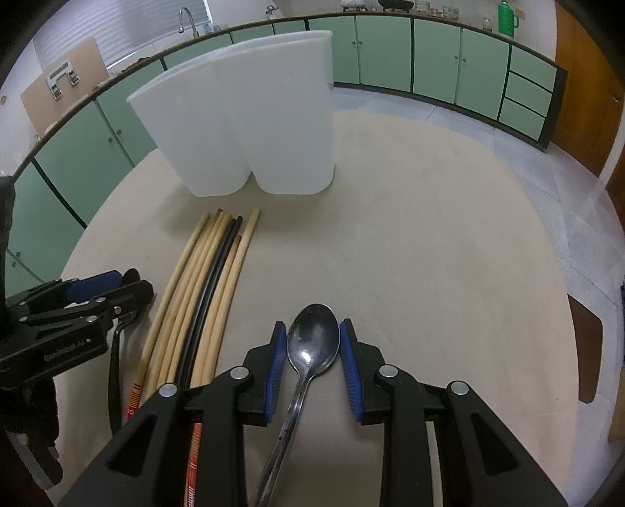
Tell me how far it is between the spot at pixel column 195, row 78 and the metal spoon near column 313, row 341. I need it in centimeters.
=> 17.1 cm
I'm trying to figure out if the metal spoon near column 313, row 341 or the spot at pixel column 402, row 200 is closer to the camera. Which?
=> the metal spoon near column 313, row 341
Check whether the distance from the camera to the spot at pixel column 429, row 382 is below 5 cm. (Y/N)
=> N
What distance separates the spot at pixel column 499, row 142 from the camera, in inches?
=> 42.4 in
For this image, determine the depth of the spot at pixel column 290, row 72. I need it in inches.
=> 3.8 in
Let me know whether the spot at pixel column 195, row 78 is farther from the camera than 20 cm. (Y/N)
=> N
